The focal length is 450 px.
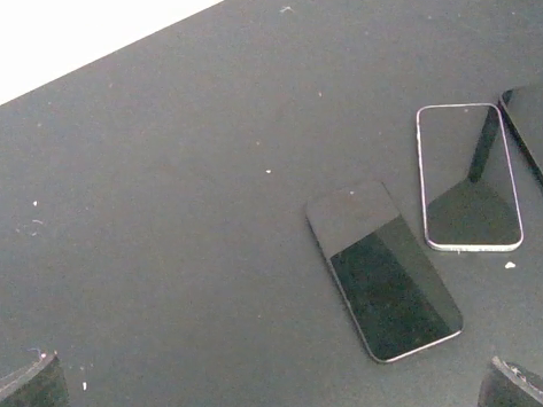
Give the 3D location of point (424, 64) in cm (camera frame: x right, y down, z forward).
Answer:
(15.6, -14.1, 46.8)

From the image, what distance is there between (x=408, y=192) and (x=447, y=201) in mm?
33

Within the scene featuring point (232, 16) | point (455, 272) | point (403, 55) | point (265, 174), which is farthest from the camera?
point (232, 16)

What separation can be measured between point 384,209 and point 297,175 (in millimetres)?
85

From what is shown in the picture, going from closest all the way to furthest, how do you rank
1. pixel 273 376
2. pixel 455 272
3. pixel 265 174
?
pixel 273 376, pixel 455 272, pixel 265 174

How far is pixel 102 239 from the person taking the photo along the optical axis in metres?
0.41

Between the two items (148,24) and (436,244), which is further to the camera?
(148,24)

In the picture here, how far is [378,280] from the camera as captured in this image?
1.112 feet

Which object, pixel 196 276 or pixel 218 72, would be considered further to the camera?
pixel 218 72

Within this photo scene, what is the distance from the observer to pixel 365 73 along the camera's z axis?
0.47 metres

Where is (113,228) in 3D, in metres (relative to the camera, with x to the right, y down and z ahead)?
(-0.146, 0.024, 0.415)

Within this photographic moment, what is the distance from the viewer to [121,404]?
321mm

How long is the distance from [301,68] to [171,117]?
0.15 meters

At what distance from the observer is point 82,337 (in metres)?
0.36

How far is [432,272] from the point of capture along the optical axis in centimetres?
33.4

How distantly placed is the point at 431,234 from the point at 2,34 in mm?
503

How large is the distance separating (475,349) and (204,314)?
0.20 metres

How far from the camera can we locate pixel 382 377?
0.990 ft

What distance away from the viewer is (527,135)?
1.277 feet

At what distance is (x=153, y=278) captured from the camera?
37.7cm

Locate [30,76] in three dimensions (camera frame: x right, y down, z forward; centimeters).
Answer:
(-29.5, -15.6, 55.7)

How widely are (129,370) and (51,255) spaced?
0.477 feet

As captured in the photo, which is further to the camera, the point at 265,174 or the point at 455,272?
the point at 265,174
